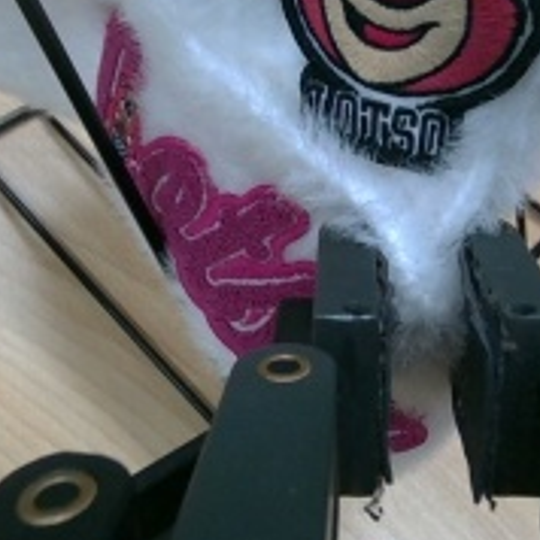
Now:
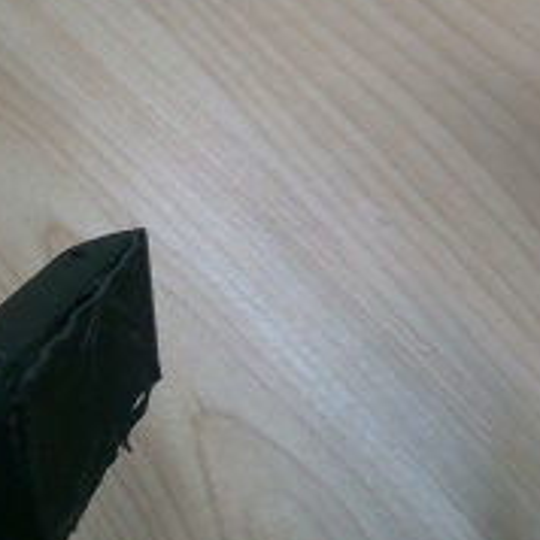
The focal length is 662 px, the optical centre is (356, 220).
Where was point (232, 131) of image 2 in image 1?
out of view
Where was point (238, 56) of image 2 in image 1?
out of view
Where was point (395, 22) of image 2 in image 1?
out of view
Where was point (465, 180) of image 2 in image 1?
out of view
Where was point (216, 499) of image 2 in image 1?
out of view
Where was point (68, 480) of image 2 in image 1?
on the gripper
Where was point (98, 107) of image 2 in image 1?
out of view
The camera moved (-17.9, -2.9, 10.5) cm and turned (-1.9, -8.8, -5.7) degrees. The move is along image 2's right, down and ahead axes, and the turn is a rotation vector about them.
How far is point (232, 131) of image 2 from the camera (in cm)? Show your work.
Same point in image 1: out of view, so can't triangulate
Depth ≈ 16.8 cm
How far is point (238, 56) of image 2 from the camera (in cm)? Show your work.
Same point in image 1: out of view, so can't triangulate
Depth ≈ 18.0 cm
